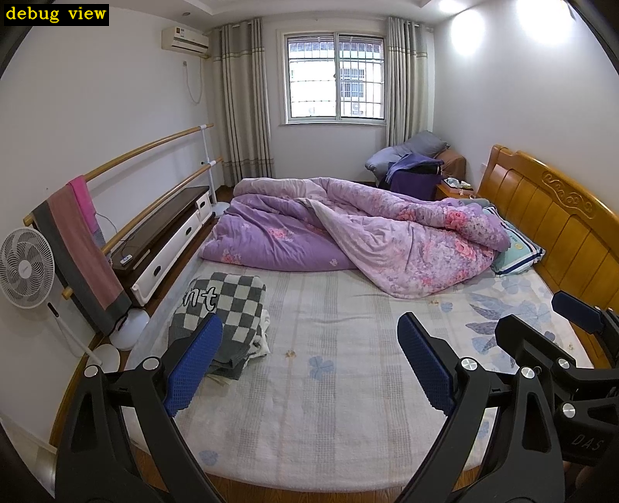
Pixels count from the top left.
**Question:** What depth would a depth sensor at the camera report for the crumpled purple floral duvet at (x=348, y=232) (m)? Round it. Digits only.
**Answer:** 1.1

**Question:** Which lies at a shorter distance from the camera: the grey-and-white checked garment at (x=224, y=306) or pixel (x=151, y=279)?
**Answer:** grey-and-white checked garment at (x=224, y=306)

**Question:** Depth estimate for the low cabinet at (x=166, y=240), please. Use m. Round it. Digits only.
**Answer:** 1.8

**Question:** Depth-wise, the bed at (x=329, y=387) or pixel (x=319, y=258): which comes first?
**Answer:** bed at (x=329, y=387)

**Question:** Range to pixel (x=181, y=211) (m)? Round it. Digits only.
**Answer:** 2.0

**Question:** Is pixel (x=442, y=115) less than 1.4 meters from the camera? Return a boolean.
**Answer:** false

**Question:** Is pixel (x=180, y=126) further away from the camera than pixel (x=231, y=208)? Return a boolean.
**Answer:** true

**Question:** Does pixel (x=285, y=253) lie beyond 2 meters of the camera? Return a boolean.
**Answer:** false

